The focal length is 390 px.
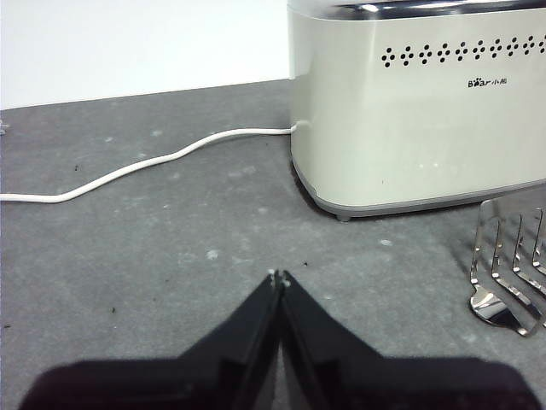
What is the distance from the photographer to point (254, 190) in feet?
1.34

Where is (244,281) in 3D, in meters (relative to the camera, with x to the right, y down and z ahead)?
(-0.027, 0.058, 0.297)

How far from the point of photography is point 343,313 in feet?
0.88

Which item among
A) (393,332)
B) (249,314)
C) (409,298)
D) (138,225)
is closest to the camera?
(249,314)

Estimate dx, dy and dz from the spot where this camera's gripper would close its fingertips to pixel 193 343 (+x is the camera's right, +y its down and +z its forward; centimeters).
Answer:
(-5.6, 6.3, 12.0)

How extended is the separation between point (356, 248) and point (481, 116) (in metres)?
0.14

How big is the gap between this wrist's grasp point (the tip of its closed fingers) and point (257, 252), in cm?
19.3

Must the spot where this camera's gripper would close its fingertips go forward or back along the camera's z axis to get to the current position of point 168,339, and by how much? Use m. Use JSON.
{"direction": "forward", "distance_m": 0.123}

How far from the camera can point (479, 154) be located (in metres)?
0.32

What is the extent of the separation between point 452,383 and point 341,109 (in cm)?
25.9

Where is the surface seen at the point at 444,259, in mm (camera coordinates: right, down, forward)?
(131, 43, 309)

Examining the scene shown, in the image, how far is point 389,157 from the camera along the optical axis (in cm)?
30.8

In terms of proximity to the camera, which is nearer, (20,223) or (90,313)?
(90,313)

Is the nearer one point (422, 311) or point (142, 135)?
point (422, 311)

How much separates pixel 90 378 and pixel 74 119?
0.65 m

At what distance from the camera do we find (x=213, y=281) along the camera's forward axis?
0.981ft

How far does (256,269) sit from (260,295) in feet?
0.66

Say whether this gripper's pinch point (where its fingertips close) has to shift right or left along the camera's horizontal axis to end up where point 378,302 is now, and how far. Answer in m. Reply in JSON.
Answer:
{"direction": "right", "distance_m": 0.070}

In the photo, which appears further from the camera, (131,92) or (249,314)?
(131,92)

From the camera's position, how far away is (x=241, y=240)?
0.34 metres

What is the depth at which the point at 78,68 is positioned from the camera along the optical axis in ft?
2.17

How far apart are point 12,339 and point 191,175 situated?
0.768 ft

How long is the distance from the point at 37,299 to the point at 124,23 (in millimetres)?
518

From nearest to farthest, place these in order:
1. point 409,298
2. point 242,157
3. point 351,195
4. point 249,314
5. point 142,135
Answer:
point 249,314
point 409,298
point 351,195
point 242,157
point 142,135

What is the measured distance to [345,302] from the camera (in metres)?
0.28

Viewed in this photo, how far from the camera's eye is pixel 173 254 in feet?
1.08

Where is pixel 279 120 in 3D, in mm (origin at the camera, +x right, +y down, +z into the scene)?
(0, -125, 570)
